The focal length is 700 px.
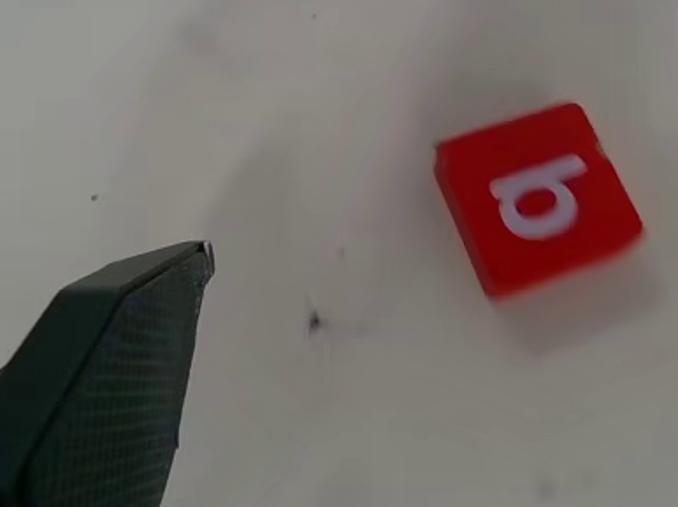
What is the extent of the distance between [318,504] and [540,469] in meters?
0.040

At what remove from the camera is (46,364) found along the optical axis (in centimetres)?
6.9

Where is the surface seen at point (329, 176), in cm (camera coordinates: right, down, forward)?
(-0.2, -1.7, 15.2)

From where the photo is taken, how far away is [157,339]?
0.087 m

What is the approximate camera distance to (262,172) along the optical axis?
0.153 m

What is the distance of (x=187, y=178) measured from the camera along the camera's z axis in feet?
0.502

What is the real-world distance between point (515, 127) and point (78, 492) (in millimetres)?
103

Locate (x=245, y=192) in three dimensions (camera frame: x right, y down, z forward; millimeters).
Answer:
(-20, -13, 152)

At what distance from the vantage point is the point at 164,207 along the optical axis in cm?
15.1

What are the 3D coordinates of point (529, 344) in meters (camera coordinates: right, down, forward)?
(0.038, 0.018, 0.135)

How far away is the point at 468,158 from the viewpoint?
136 millimetres

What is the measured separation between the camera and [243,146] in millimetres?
155

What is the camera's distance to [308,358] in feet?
0.453

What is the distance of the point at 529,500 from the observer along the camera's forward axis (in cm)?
12.3

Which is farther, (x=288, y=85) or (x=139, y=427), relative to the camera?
(x=288, y=85)

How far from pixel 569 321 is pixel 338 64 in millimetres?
78

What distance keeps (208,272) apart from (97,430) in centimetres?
4.1

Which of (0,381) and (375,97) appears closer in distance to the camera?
(0,381)

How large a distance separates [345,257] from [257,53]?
0.054 m

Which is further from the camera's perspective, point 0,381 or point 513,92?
point 513,92

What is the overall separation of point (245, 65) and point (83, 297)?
0.096 meters
